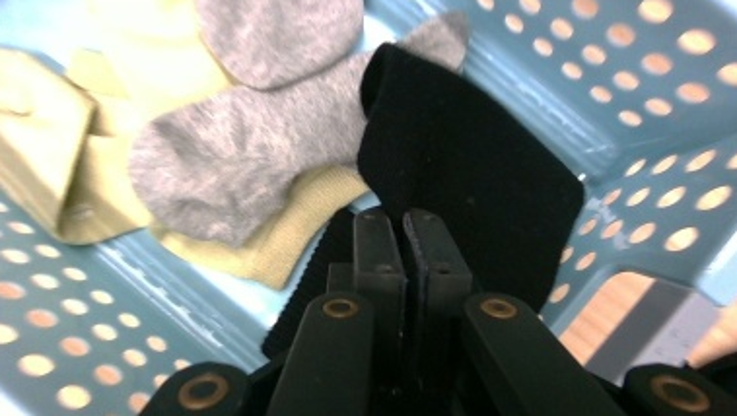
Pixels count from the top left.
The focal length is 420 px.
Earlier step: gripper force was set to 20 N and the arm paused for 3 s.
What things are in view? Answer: A blue basket with holes, grey, yellow and black socks or cloth items, and a black gripper are in view.
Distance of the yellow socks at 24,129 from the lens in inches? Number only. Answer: 7.1
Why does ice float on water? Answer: Ice floats because it is less dense than liquid water.
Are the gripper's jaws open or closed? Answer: The gripper's jaws are closed or nearly closed.
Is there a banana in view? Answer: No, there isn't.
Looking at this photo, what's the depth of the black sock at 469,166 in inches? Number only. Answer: 6.7
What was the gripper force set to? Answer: 20 N
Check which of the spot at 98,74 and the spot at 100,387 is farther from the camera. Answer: spot at 98,74
